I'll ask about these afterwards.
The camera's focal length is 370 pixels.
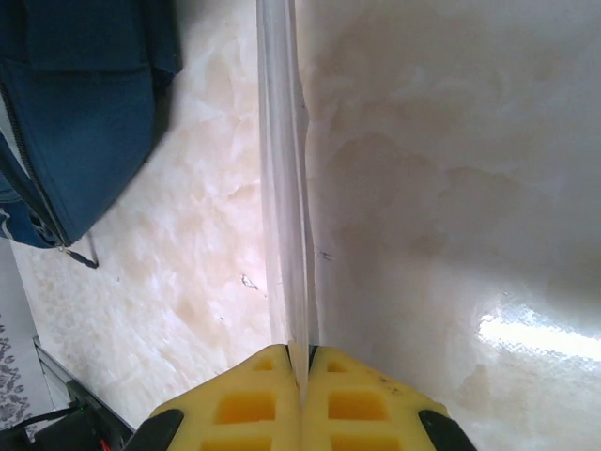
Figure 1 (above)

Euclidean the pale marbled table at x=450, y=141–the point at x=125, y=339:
33.6 cm.
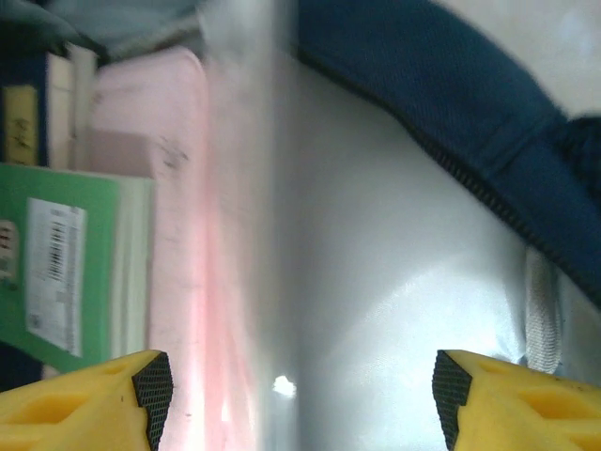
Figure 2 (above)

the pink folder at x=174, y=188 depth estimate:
16.9 cm.
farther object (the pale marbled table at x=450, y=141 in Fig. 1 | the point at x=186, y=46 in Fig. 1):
The point at x=186, y=46 in Fig. 1.
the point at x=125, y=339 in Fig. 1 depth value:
33.9 cm.
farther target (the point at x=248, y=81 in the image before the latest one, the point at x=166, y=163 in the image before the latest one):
The point at x=166, y=163 in the image before the latest one.
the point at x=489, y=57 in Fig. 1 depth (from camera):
9.6 cm.
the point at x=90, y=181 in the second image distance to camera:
15.7 cm.
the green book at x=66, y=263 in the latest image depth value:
16.6 cm.
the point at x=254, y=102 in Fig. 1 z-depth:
15.8 cm.
